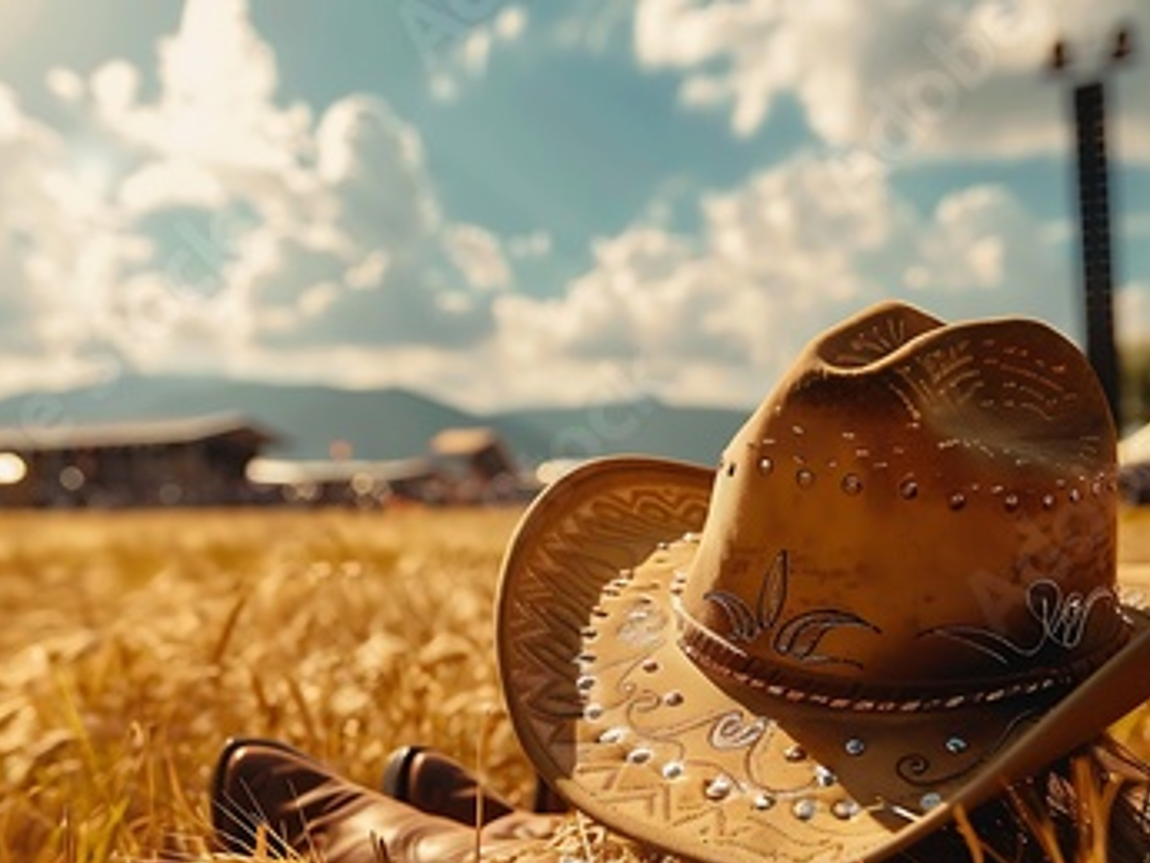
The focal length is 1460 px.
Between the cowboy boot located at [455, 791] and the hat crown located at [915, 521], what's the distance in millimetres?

Estimated: 387 mm.

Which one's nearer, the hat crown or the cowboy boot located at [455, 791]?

The hat crown is nearer the lens.

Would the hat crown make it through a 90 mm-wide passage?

no

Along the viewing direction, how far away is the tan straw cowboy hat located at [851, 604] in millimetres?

Roughly 602 mm.

